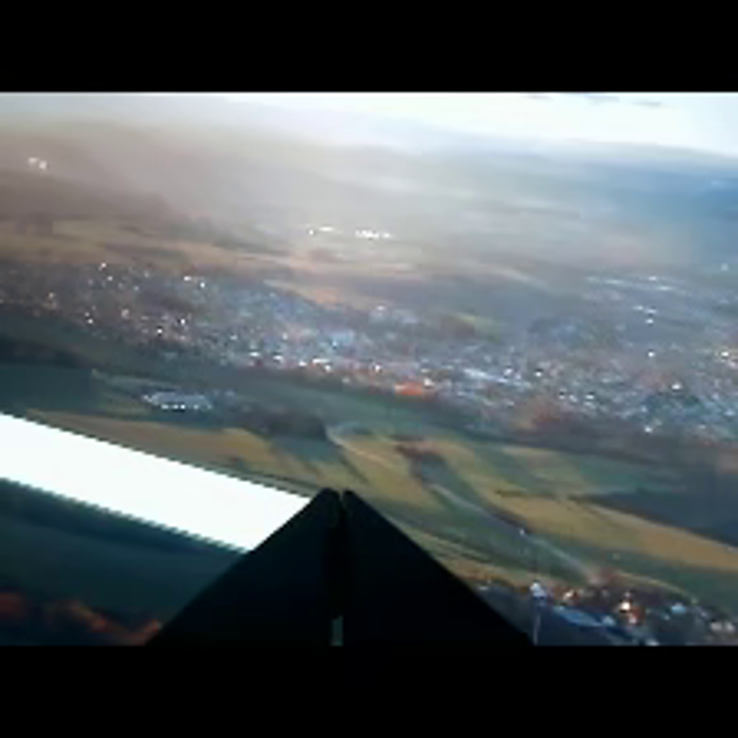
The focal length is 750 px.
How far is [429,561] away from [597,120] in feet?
1.159

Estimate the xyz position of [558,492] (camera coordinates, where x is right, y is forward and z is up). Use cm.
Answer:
(12.6, 40.0, -4.4)

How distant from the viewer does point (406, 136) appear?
0.422m

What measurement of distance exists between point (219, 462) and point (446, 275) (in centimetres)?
16.7

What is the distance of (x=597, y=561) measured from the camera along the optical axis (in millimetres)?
395

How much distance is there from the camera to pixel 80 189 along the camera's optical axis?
0.461 m

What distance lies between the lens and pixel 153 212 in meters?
0.451

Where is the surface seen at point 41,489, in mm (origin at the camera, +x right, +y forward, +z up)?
(-170, 459, -48)

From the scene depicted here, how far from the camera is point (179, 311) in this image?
445mm

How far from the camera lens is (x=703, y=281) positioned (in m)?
0.387

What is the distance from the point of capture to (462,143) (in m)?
0.416

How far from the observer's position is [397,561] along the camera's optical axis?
0.126 meters

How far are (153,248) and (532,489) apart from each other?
258mm

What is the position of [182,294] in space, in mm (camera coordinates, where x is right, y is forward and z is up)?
(-82, 445, 68)

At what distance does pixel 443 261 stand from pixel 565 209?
2.72 inches

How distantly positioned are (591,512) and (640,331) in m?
0.098

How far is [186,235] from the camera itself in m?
0.446

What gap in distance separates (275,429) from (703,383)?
0.746 ft
